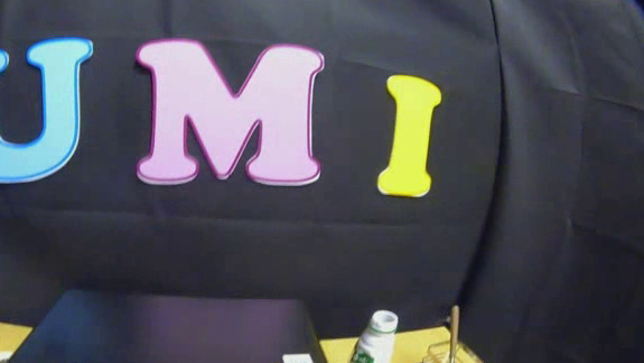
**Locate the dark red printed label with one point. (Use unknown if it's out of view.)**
unknown

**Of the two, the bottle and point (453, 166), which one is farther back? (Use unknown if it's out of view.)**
point (453, 166)

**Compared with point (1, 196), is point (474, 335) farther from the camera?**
yes

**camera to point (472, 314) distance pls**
1025 mm

